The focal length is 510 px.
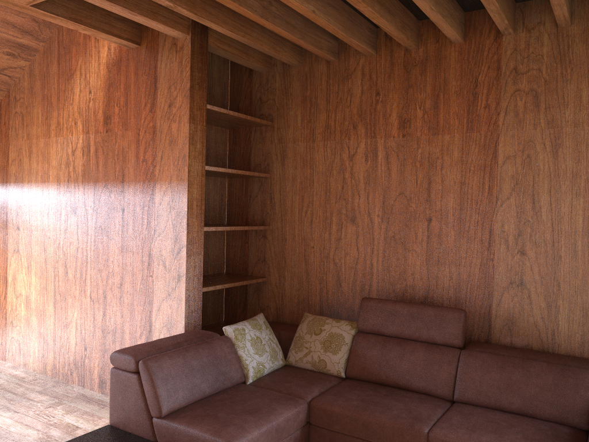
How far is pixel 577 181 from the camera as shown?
269 centimetres

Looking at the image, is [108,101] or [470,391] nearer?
[470,391]

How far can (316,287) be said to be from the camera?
3.54m

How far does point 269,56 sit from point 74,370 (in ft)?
8.68

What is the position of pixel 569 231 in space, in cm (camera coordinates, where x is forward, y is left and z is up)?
(271, -141, -4)

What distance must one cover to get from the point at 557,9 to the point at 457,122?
765 millimetres

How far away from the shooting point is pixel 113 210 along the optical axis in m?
3.39

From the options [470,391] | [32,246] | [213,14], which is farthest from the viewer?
[32,246]

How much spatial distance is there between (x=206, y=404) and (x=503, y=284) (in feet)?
5.71

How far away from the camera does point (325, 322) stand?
317 cm

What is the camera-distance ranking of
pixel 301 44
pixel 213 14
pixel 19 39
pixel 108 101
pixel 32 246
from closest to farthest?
pixel 213 14
pixel 301 44
pixel 108 101
pixel 19 39
pixel 32 246

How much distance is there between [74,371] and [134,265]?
1.01 m

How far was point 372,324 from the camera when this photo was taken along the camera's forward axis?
120 inches

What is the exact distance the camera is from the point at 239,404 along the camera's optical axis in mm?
2508

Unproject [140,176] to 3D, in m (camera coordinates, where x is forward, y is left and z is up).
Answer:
(3.25, 1.04, 0.30)

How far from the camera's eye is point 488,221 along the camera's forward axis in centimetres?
293

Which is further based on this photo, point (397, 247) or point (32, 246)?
point (32, 246)

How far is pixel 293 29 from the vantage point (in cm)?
297

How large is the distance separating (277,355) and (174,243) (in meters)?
0.92

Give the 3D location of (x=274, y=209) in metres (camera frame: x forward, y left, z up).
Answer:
(3.72, 0.21, 0.10)

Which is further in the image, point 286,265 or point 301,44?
point 286,265

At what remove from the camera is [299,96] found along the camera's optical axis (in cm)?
360

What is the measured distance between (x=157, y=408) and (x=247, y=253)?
165 centimetres
